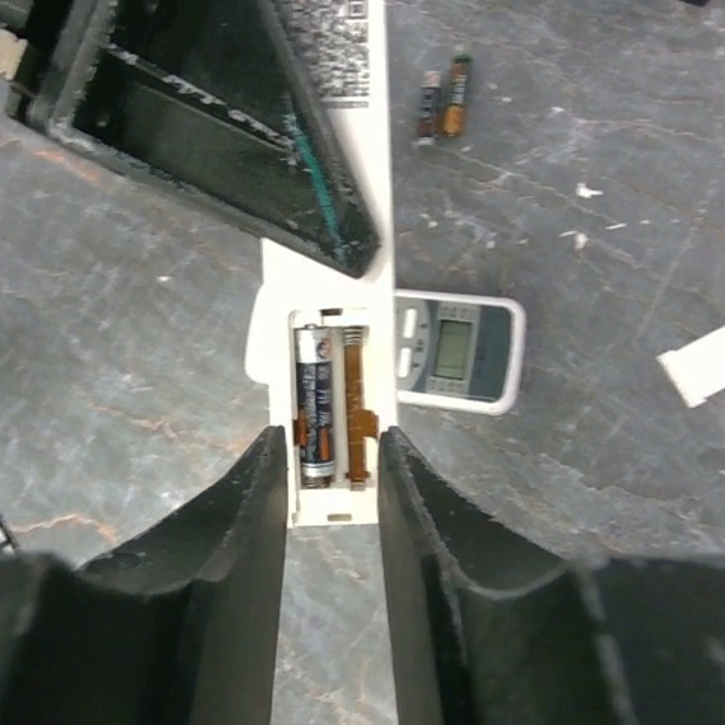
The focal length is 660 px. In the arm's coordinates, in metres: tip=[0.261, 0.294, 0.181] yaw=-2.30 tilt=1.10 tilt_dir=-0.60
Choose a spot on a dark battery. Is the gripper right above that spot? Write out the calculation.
Dark battery: at (313, 355)
Where the gripper would land: (361, 446)
Gap right in the picture ≈ -0.011 m
Gap up in the picture ≈ 0.025 m
Picture right, in the arm's axes = (cos(yaw), sin(yaw)) = (cos(-2.30), sin(-2.30)) = (-0.666, -0.746)
Picture up, in the arm's axes = (-sin(yaw), cos(yaw)) = (0.746, -0.666)
Move = gap right × picture right + gap up × picture up = -0.011 × (-0.666, -0.746) + 0.025 × (0.746, -0.666) = (0.026, -0.008) m
New position = tip + move = (0.261, 0.294) + (0.026, -0.008) = (0.287, 0.286) m
Length of the move = √(0.026² + (-0.008)²) = 0.027 m
Lined up (within 0.02 m)? 0.027 ≥ 0.02, so no
